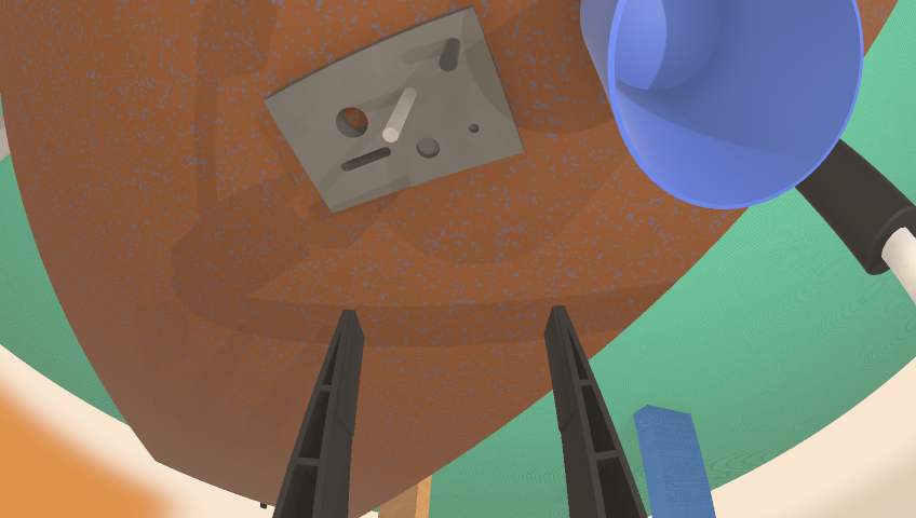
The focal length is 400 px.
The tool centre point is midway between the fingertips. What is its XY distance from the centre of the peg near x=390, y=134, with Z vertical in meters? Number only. 0.046
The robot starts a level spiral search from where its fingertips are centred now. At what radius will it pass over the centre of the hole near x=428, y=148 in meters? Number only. 0.021
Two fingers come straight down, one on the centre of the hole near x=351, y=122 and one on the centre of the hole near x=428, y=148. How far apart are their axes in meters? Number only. 0.045
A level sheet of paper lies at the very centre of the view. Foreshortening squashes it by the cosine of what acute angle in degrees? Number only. 41
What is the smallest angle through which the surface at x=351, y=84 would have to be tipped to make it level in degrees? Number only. 0
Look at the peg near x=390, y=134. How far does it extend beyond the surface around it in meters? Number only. 0.055
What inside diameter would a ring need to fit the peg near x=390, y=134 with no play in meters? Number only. 0.007
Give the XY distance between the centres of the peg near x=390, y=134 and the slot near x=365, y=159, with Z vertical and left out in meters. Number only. 0.049
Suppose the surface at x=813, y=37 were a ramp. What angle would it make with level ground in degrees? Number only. 82
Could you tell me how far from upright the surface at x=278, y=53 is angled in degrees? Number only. 90
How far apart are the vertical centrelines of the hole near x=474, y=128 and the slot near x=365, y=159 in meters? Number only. 0.065
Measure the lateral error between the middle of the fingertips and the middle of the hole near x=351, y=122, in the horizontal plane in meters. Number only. 0.065
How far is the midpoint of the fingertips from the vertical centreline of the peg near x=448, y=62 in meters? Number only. 0.062
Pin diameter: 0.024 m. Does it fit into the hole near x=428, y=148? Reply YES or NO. NO
